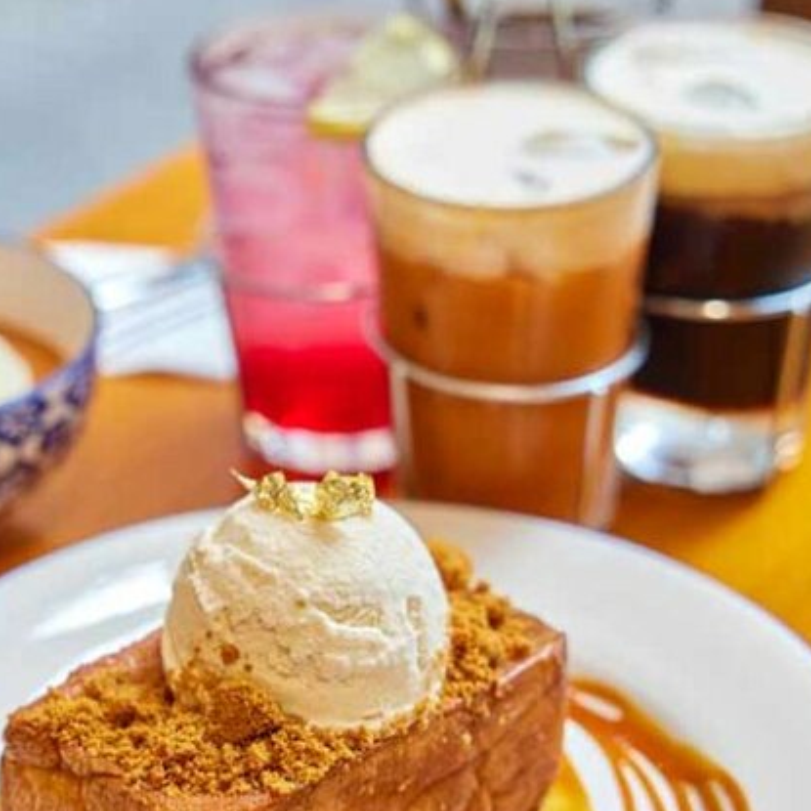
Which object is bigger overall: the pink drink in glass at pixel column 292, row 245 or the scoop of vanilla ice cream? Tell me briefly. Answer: I'd go with the pink drink in glass.
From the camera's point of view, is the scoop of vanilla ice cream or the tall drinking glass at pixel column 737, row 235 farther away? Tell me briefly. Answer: The tall drinking glass.
